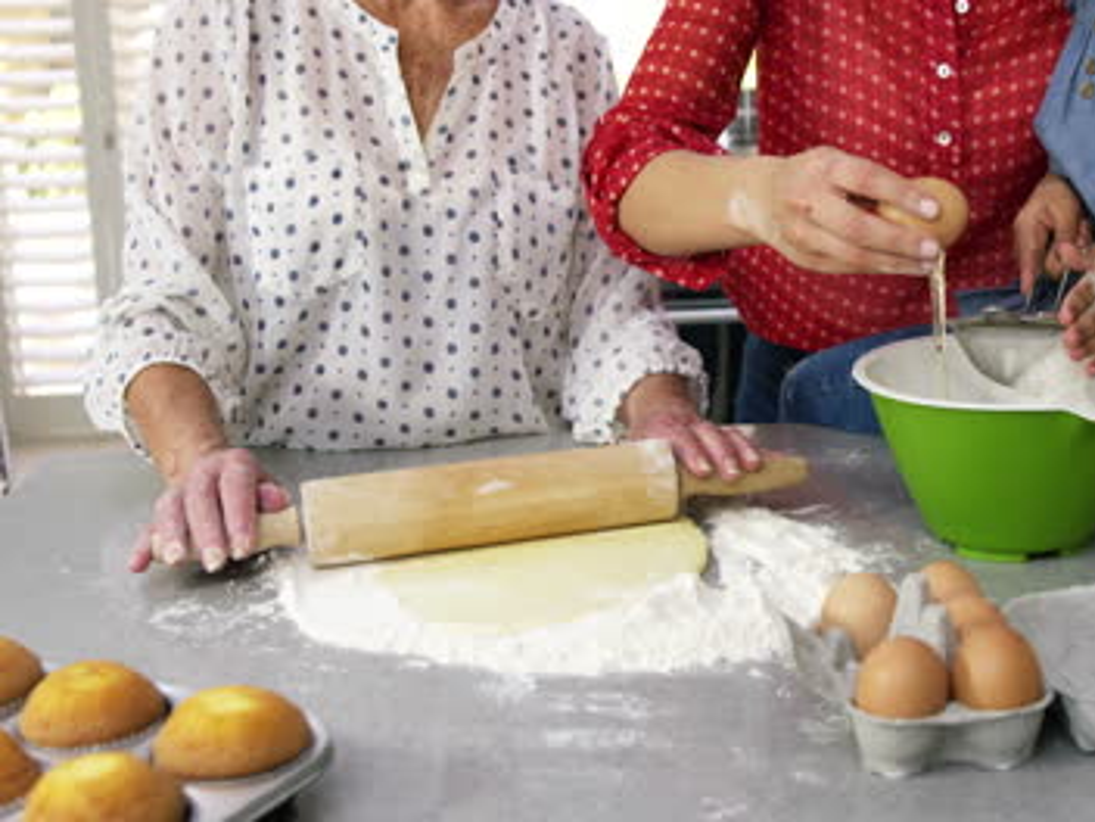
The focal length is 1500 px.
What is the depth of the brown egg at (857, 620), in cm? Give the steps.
Endpoints: (858, 572), (858, 657)
True size: about 5.3 cm
Size in the image = 657 - 572 = 85 px
Depth = focal length * true size / size in the image = 1500 * 5.3 / 85 = 93.5 cm
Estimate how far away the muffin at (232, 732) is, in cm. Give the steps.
Endpoints: (151, 748), (312, 730)
True size: about 8.6 cm
Size in the image = sqrt((312 - 151)^2 + (748 - 730)^2) = 162 px
Depth = focal length * true size / size in the image = 1500 * 8.6 / 162 = 79.6 cm
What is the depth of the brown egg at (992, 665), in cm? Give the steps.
Endpoints: (950, 677), (1044, 677)
True size: about 5.2 cm
Size in the image = 1044 - 950 = 94 px
Depth = focal length * true size / size in the image = 1500 * 5.2 / 94 = 83.0 cm
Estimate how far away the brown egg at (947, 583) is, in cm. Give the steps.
Endpoints: (925, 581), (977, 581)
True size: about 3.3 cm
Size in the image = 977 - 925 = 52 px
Depth = focal length * true size / size in the image = 1500 * 3.3 / 52 = 95.2 cm
